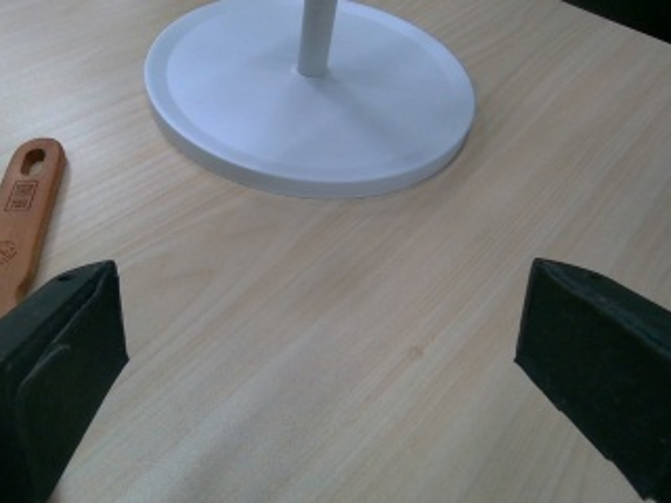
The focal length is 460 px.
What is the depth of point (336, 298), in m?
0.202
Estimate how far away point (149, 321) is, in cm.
18.9
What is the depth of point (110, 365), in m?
0.092
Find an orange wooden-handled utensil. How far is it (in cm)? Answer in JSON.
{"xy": [3, 267], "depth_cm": 18.9}
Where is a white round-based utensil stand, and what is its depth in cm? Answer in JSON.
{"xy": [317, 107], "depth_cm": 26.9}
